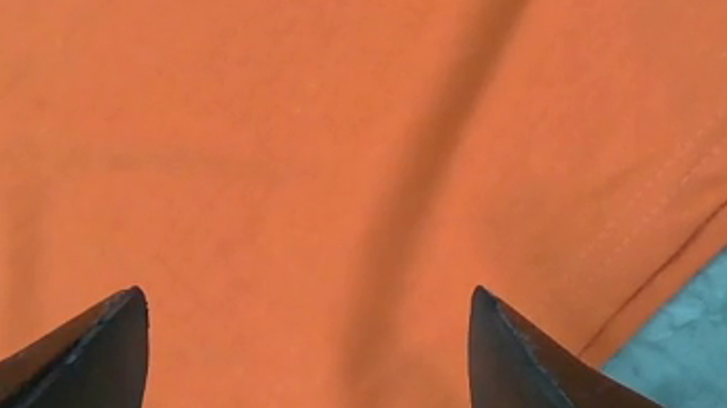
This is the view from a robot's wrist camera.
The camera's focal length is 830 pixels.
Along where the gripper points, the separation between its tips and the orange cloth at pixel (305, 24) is 0.120 meters.
